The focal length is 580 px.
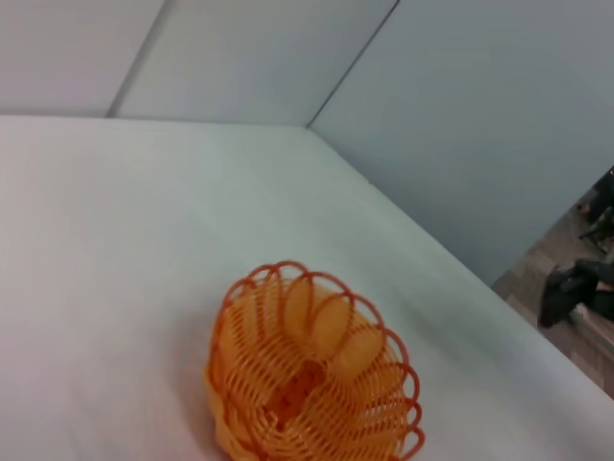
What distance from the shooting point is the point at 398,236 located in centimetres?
71.5

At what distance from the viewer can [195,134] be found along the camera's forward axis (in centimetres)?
58.4

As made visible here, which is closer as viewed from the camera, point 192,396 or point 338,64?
point 192,396

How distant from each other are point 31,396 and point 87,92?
279mm

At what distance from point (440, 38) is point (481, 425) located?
19.19 inches

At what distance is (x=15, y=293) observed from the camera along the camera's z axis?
0.299 meters

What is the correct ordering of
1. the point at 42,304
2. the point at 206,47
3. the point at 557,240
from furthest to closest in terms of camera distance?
1. the point at 557,240
2. the point at 206,47
3. the point at 42,304

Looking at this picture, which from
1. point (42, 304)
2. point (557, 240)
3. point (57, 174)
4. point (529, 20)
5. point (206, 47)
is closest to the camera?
point (42, 304)

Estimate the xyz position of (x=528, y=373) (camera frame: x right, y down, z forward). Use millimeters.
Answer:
(241, 149, 626)

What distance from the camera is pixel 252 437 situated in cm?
27.7

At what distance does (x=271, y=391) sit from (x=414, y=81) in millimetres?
551

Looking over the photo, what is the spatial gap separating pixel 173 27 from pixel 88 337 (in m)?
0.285

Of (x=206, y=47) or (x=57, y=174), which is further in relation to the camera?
(x=206, y=47)

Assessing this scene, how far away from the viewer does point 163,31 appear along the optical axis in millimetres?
478

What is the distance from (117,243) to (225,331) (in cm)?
10.3

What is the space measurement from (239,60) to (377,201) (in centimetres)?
28.3

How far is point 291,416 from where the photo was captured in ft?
1.095

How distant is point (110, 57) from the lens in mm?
455

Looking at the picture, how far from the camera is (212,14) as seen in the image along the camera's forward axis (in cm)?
50.8

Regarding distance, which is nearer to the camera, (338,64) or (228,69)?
(228,69)

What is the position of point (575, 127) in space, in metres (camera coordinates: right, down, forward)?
(0.335, -0.129, 0.721)

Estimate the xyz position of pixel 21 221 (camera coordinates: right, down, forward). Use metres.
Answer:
(-0.161, -0.007, 0.342)

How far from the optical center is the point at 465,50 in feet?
2.435
